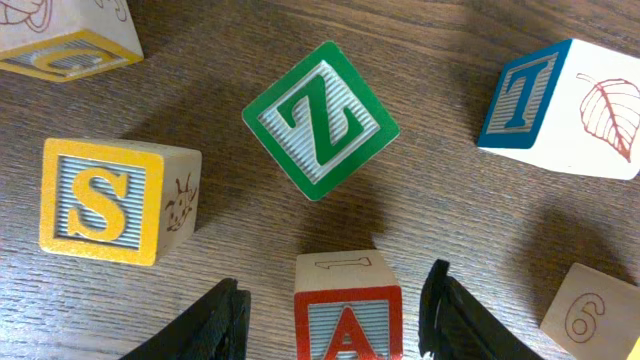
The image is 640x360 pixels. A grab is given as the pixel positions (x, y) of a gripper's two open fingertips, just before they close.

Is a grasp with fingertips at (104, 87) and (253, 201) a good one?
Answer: No

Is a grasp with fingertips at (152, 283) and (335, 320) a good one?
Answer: No

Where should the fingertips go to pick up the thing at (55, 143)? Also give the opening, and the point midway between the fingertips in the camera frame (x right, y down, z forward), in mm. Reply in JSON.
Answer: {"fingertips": [[71, 129], [217, 244]], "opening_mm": 60, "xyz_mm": [-57, 3, 107]}

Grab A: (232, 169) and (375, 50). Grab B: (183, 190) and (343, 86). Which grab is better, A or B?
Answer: A

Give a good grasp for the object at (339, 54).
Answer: [[254, 179], [381, 75]]

